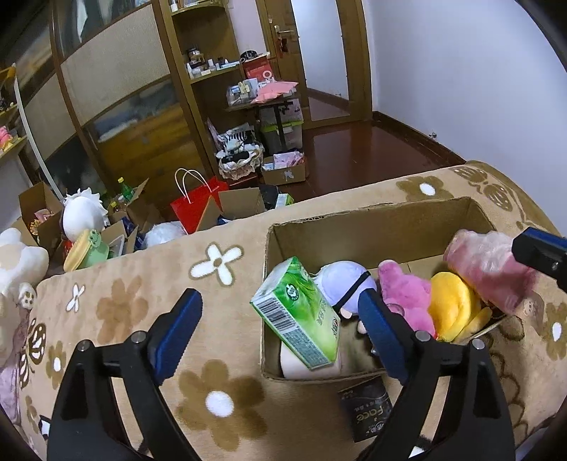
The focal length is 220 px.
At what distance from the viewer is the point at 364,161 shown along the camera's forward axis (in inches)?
52.67

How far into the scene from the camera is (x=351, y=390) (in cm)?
16.2

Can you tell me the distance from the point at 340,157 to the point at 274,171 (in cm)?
55.5

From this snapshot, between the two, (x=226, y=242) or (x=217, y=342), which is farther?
(x=226, y=242)

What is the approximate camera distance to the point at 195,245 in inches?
14.74

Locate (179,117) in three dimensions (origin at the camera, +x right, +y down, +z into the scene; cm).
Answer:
(-56.6, -63.5, 100.8)

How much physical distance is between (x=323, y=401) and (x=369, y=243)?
18.4cm

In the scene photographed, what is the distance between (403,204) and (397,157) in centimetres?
142.6

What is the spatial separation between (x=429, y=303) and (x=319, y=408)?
0.511 ft

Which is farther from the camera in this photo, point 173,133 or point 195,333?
point 173,133

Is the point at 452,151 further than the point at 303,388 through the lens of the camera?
Yes

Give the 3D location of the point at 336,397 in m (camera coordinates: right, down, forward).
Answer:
(0.059, 0.175, 0.176)

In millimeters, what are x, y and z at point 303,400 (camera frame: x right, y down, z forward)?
(25, 179, 181)

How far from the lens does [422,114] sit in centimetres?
122.0

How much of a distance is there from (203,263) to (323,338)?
0.258 m

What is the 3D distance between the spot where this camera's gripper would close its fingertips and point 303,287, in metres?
0.025

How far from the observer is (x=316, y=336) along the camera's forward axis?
13.5 centimetres

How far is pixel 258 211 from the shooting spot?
0.791 metres

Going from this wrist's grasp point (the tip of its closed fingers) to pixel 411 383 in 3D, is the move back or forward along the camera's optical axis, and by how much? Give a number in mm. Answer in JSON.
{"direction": "back", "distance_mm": 85}

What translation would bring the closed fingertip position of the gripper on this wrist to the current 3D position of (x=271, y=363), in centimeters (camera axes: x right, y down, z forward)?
(-0.6, 6.0, 0.6)

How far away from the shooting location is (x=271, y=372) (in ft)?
0.429

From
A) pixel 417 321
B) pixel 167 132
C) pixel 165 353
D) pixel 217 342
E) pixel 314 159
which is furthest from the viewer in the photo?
pixel 314 159

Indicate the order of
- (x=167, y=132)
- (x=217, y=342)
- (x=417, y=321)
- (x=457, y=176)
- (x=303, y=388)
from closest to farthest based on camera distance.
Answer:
(x=417, y=321), (x=303, y=388), (x=217, y=342), (x=457, y=176), (x=167, y=132)

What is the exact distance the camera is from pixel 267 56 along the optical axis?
46.75 inches

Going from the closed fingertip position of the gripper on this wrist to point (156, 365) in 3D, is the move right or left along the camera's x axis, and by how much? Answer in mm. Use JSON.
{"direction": "left", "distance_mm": 43}

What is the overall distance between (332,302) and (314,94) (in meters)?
1.926

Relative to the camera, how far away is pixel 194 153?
1.169 m
